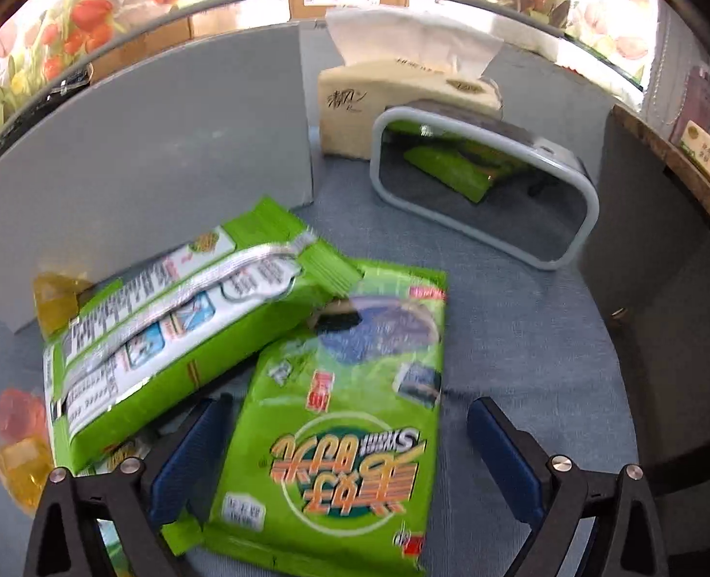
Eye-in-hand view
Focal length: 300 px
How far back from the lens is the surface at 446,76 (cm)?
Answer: 17.7 cm
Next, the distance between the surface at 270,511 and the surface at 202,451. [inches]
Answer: 1.2 in
